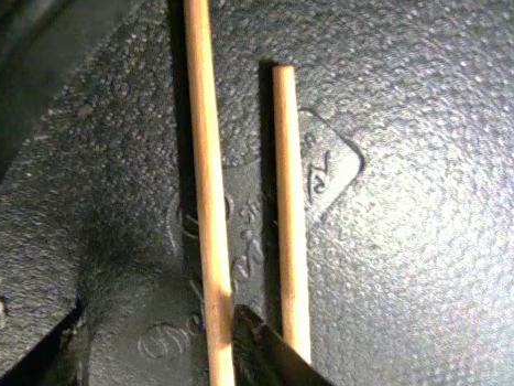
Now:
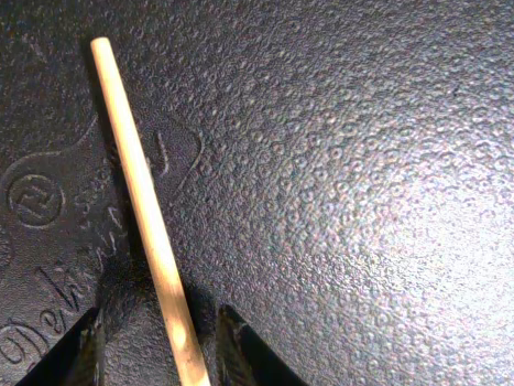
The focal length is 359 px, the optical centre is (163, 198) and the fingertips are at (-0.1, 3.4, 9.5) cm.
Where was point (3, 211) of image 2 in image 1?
[172, 222]
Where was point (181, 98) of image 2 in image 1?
[356, 122]
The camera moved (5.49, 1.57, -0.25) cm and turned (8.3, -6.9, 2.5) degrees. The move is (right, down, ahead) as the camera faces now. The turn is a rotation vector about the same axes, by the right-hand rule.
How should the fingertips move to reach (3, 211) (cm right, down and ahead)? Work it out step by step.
In image 1: (172, 222)
Lens distortion: small
With the camera's turn undone = (172, 222) rotated by (-8.3, 6.9, -2.5) degrees = (219, 274)
Shift in x = 219 - 3 = 216 px
Pixels from centre = 219 - 163 = 56 px
Depth = (focal length · move right - pixels from centre · move ahead) / shift = (359 · 5.49 - 56 · (-0.25)) / 216 = (1970.91 - (-14)) / 216 = 1984.91 / 216 = 9.2 cm
Right of the camera = (x - centre x) · depth / focal length = (3 - 163) · 9.2 / 359 = -4.1 cm
Down from the camera = (y - centre y) · depth / focal length = (211 - 198) · 9.2 / 359 = 0.3 cm
From the fingertips = (right, down, depth) - fingertips = (-4.1, 0.3, 9.2) - (-0.1, 3.4, 9.5) = (-4.0, -3.1, -0.3) cm
Is that point where the fingertips would close? no
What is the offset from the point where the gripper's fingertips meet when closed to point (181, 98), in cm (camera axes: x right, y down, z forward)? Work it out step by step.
In image 1: (356, 122)
Lens distortion: small
With the camera's turn undone = (356, 122) rotated by (-8.3, 6.9, -2.5) degrees = (408, 162)
Shift in x = 408 - 181 = 227 px
Pixels from centre = 408 - 163 = 245 px
Depth = (focal length · move right - pixels from centre · move ahead) / shift = (359 · 5.49 - 245 · (-0.25)) / 227 = (1970.91 - (-61.25)) / 227 = 2032.16 / 227 = 9.0 cm
Right of the camera = (x - centre x) · depth / focal length = (181 - 163) · 9.0 / 359 = 0.5 cm
Down from the camera = (y - centre y) · depth / focal length = (98 - 198) · 9.0 / 359 = -2.5 cm
From the fingertips = (right, down, depth) - fingertips = (0.5, -2.5, 9.0) - (-0.1, 3.4, 9.5) = (0.6, -5.9, -0.5) cm
Is that point where the fingertips would close? no
